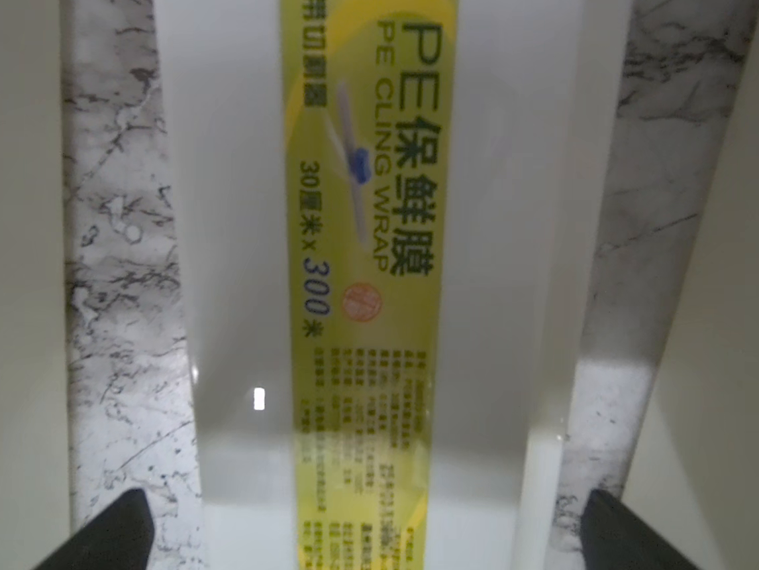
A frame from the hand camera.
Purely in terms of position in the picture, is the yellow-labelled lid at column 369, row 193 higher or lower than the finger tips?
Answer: Higher.
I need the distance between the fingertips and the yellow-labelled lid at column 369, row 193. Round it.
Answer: 7 cm.
